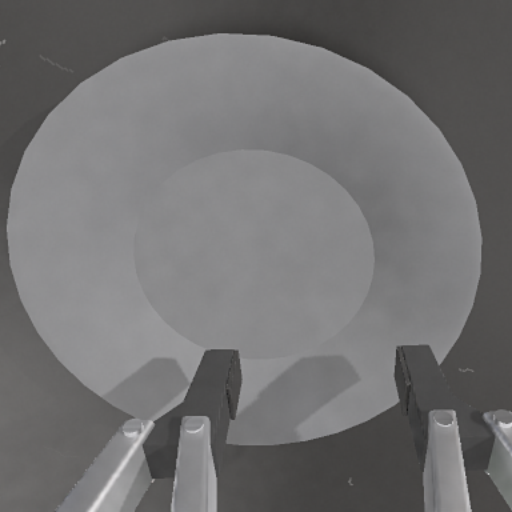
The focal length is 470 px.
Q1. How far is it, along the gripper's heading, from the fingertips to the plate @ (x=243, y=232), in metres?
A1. approx. 0.021 metres

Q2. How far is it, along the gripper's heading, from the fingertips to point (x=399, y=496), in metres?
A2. approx. 0.025 metres

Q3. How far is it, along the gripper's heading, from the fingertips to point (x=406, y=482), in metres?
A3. approx. 0.025 metres

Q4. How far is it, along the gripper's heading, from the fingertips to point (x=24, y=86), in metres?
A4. approx. 0.025 metres

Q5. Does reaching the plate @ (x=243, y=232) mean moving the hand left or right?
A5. left

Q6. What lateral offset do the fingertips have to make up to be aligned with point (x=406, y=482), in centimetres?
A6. right: 4.1 centimetres

